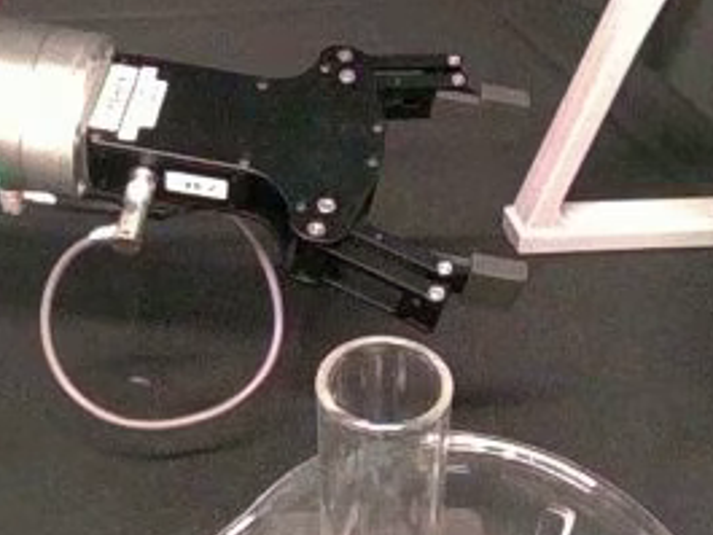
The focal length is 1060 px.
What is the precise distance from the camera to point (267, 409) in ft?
1.331

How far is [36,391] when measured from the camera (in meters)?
0.403

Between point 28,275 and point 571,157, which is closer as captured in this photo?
point 28,275

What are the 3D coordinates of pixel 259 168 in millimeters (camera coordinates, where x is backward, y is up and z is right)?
(-344, 33, -32)

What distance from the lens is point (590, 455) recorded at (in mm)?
417

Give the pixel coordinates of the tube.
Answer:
[380, 450]

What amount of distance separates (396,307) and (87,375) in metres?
0.138

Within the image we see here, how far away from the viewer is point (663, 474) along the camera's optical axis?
0.411 meters

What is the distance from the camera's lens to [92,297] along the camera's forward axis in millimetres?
452

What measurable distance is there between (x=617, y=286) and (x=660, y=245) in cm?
4.4

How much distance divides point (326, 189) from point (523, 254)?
0.194 m

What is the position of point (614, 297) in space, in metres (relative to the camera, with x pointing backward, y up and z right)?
(-0.496, -0.013, 0.118)

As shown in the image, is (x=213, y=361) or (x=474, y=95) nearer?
(x=474, y=95)

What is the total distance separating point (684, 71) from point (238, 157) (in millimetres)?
626

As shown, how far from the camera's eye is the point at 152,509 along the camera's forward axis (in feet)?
1.189

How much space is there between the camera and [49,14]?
71.2 cm

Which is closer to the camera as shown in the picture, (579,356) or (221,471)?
(221,471)

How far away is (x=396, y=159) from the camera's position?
579 millimetres
